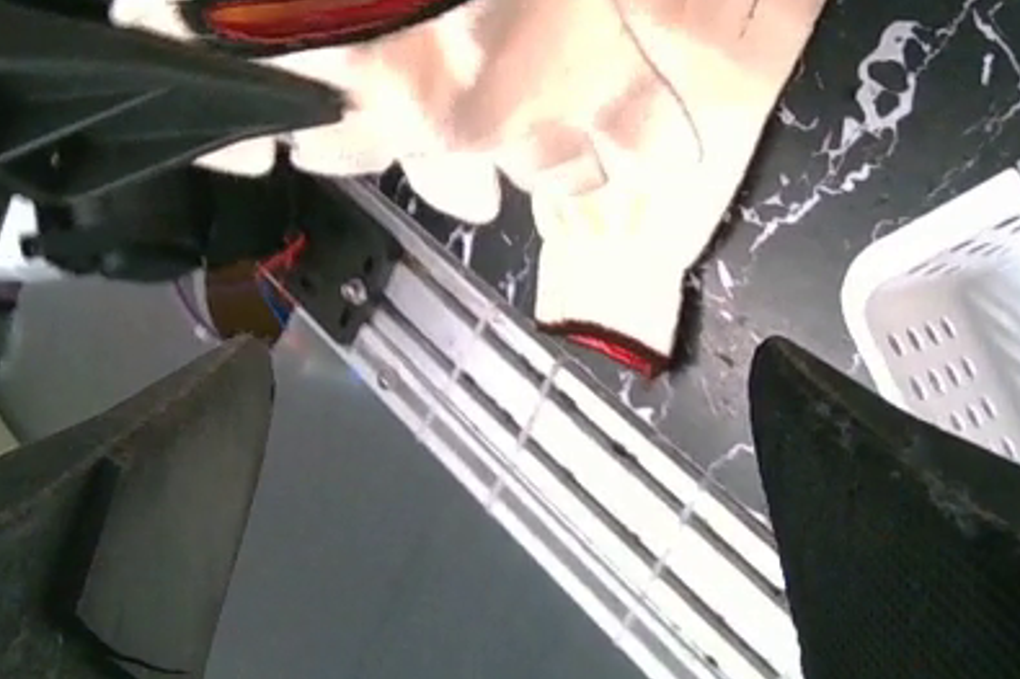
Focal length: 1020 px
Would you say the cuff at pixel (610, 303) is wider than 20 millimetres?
Yes
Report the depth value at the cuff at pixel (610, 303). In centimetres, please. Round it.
The depth is 45 centimetres.
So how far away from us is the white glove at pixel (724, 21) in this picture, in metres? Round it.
Roughly 0.42 metres.
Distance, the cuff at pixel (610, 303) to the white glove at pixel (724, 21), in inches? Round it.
Somewhere around 5 inches.
